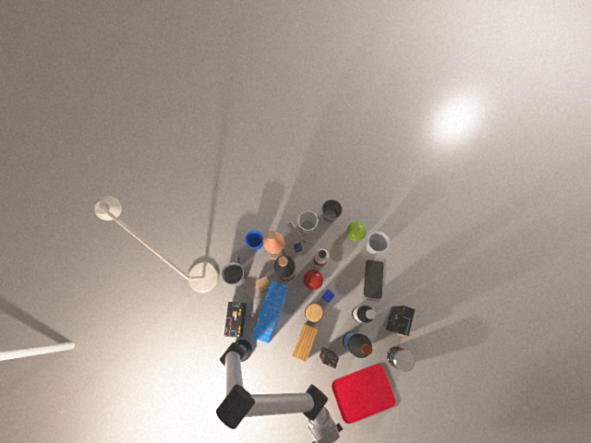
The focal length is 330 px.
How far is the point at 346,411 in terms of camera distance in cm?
121.6

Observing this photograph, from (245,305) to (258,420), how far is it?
41.7cm

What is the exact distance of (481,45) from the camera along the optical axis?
164.5cm

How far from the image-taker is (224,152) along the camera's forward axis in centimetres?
150.6

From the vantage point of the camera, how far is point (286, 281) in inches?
52.73

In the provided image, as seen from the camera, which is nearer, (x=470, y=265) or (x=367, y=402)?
(x=367, y=402)

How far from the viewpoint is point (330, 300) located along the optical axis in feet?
4.229

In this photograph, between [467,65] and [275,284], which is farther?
[467,65]

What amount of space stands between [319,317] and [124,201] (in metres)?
0.980

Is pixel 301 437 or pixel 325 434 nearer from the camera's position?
pixel 325 434

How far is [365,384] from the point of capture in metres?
1.239

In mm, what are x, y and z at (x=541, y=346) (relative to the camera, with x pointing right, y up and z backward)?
(947, -481, -1269)

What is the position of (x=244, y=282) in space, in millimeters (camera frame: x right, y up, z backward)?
(-206, -247, -1329)

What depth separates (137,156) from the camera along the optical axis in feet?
4.945

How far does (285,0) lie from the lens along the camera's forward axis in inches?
68.41

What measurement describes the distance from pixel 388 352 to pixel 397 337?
70 millimetres

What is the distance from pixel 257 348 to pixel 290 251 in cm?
40.1
